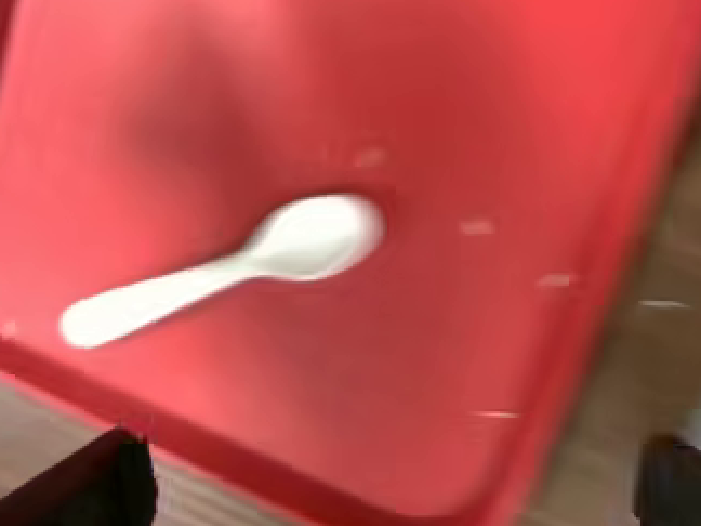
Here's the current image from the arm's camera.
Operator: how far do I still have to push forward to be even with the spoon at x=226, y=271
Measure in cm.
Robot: Approximately 18.9 cm
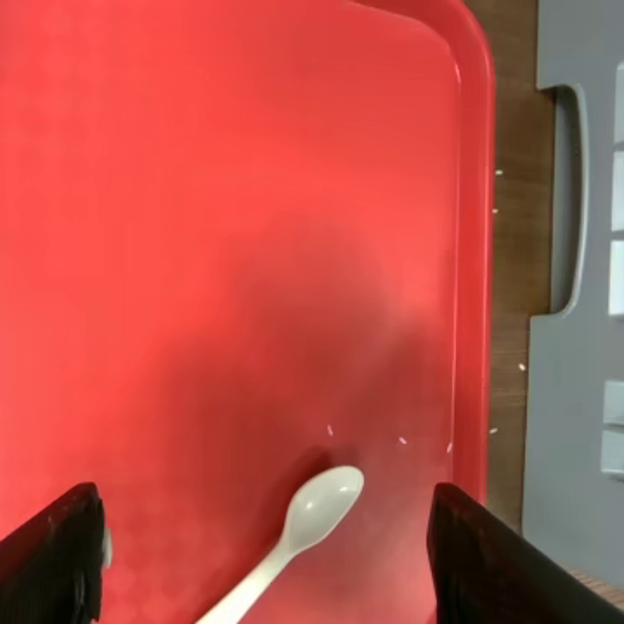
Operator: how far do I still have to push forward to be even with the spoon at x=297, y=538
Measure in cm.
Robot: Approximately 14.3 cm
